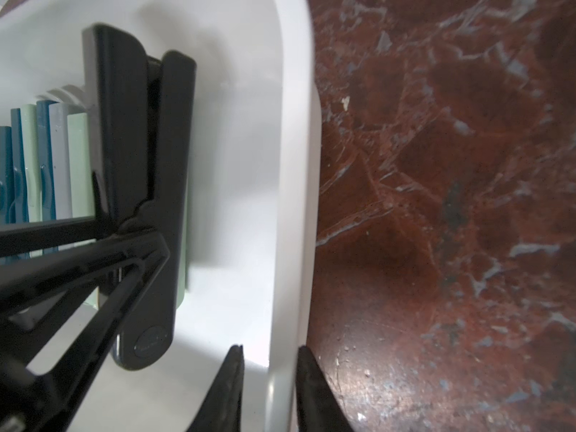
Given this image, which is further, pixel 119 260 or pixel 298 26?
pixel 119 260

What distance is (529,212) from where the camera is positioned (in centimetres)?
10.7

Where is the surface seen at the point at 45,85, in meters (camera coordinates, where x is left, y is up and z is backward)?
(0.198, 0.099, -0.181)

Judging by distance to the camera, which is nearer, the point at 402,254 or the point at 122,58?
the point at 122,58

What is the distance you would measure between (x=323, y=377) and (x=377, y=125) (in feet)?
0.353

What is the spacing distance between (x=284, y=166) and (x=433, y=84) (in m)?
0.094

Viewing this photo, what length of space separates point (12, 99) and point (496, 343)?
377mm

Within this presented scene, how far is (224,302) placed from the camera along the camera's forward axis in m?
0.164

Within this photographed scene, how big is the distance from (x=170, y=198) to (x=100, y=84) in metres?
0.052

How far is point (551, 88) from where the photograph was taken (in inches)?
4.06

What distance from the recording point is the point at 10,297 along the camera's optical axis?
0.211 feet

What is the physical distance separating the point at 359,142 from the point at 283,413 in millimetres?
114

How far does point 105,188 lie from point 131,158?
16 millimetres

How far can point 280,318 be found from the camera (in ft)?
0.233

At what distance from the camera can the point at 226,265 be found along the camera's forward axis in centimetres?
16.1

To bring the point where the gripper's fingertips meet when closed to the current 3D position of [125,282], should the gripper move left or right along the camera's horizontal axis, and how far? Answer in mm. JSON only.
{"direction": "left", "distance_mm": 63}

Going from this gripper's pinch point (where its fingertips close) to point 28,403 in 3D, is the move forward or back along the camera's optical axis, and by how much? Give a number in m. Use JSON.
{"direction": "back", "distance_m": 0.024}

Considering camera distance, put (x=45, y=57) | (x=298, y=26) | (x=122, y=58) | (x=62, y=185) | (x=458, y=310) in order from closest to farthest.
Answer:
1. (x=298, y=26)
2. (x=122, y=58)
3. (x=458, y=310)
4. (x=45, y=57)
5. (x=62, y=185)

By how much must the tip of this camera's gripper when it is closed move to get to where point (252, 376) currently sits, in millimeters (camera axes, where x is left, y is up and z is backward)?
(17, -48, -65)

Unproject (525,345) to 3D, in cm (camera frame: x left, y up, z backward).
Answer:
(-9.9, -5.1, -11.0)

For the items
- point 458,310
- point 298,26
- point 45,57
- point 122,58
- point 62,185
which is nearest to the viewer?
point 298,26

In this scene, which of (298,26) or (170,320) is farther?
(170,320)

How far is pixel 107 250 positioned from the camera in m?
0.089

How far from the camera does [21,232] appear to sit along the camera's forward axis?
3.38 inches

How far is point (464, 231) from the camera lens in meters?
0.116

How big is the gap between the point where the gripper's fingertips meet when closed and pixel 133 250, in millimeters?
70

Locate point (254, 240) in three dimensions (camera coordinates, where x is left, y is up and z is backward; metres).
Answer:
(0.022, -0.015, -0.152)
